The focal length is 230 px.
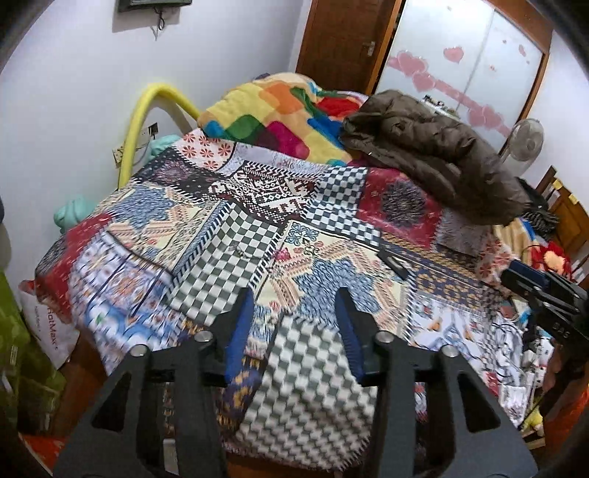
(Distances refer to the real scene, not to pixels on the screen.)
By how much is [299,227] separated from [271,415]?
0.308m

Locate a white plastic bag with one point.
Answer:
[48, 323]

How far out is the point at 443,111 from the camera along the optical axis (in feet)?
4.226

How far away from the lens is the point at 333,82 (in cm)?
212.3

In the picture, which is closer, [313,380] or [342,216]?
[313,380]

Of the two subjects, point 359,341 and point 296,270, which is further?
point 296,270

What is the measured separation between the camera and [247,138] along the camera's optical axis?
0.569 meters

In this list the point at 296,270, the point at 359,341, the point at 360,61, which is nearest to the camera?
the point at 359,341

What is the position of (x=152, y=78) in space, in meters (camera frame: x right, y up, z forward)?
(-0.703, 0.796, 0.741)

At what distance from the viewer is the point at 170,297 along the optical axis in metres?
0.271

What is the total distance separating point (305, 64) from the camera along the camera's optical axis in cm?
207.1

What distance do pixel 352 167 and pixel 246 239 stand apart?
12.27 inches

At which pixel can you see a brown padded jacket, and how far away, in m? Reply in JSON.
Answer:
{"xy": [434, 154], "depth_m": 0.434}

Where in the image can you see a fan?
(526,139)

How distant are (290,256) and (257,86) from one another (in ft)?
1.922

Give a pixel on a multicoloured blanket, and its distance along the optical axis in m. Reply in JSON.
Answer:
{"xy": [280, 114], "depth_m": 0.577}

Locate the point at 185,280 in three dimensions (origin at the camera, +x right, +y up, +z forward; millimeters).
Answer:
(-157, -60, 296)

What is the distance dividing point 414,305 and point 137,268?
0.434 m

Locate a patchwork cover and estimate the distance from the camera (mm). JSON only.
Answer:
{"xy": [228, 257], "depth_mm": 340}

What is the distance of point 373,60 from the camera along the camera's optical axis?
1.771 m

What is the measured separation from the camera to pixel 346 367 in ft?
0.835

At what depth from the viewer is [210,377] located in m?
0.064
